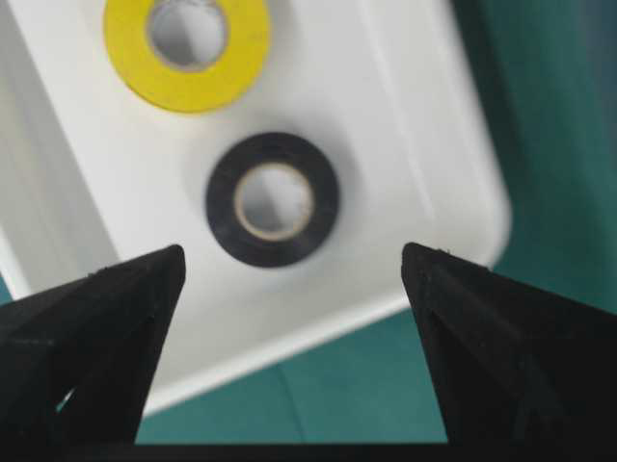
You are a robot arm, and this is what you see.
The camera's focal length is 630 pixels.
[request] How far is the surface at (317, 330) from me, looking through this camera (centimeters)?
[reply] 29.3
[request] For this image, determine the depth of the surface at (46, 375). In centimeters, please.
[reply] 8.9
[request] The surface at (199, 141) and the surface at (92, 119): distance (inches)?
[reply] 2.0
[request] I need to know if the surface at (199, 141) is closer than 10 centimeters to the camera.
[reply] Nope.
